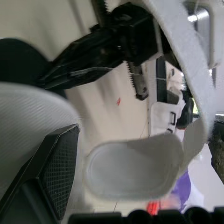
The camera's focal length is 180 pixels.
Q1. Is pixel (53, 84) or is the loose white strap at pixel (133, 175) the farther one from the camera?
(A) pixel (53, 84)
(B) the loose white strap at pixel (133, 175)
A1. (A)

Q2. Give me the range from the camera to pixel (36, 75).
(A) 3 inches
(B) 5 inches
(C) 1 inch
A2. (B)

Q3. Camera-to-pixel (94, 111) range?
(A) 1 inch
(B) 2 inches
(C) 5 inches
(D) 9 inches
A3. (D)

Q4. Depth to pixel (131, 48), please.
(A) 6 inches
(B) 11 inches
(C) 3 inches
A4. (A)

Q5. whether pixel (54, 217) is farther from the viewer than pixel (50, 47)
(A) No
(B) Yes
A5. (A)

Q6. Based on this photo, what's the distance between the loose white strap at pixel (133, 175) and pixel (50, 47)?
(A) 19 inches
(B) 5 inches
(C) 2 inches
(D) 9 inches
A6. (B)

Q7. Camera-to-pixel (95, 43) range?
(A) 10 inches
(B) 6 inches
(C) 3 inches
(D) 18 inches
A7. (B)

